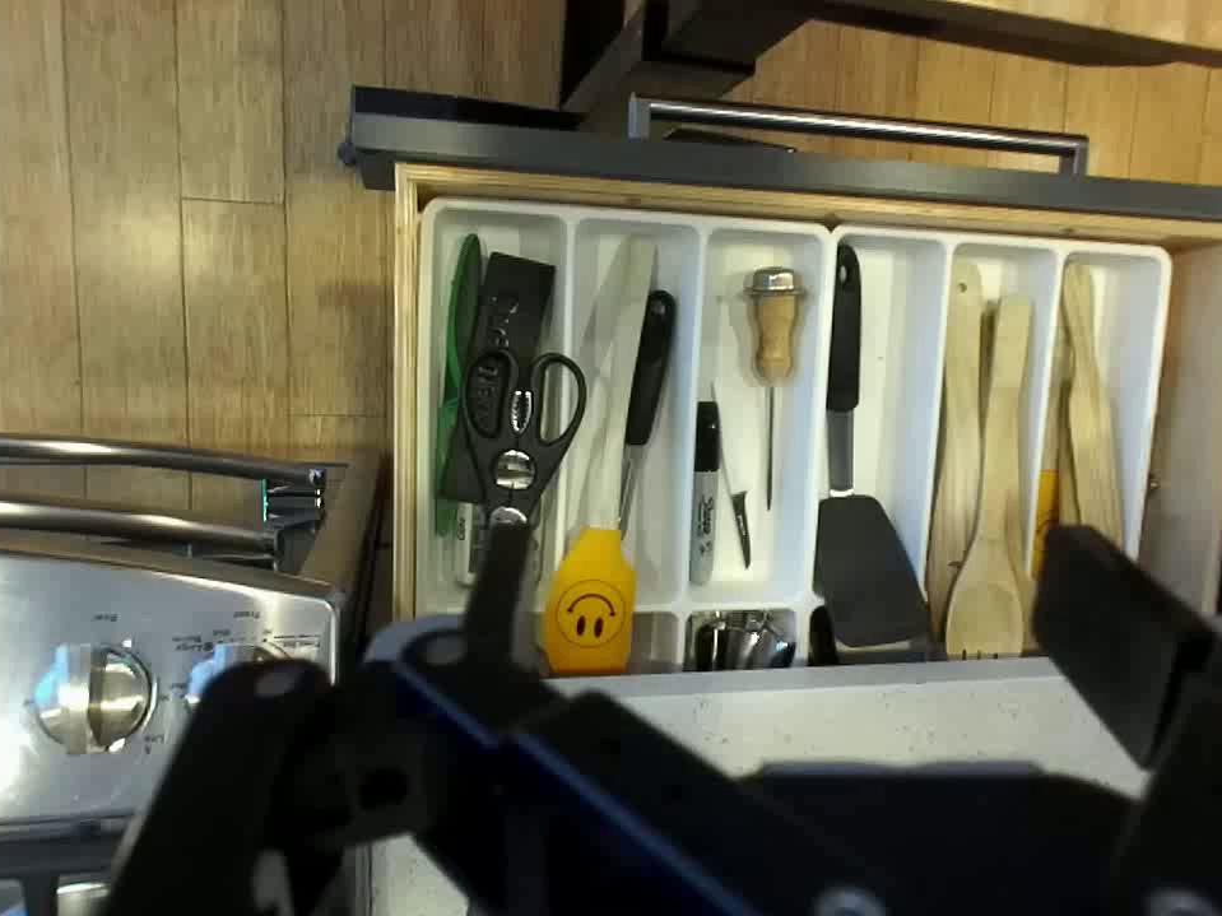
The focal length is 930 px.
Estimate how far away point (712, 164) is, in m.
0.58
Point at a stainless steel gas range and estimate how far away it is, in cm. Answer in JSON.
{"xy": [14, 626], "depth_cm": 47.6}
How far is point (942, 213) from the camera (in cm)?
61.2
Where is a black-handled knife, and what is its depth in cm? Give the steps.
Location: (659, 303)
Edges: (622, 531), (664, 292)
Apparent span = sqrt((664 - 622)^2 + (531 - 292)^2) = 243 px
Physical span: about 17.3 cm
Distance from the camera = focal length * physical span / apparent span = 930 * 17.3 / 243 = 66.2 cm
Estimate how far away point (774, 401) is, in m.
0.70
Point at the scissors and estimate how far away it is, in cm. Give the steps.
Location: (517, 456)
Edges: (470, 434), (569, 441)
Apparent span = sqrt((569 - 470)^2 + (441 - 434)^2) = 99 px
Physical span: about 6.7 cm
Distance from the camera = focal length * physical span / apparent span = 930 * 6.7 / 99 = 62.9 cm
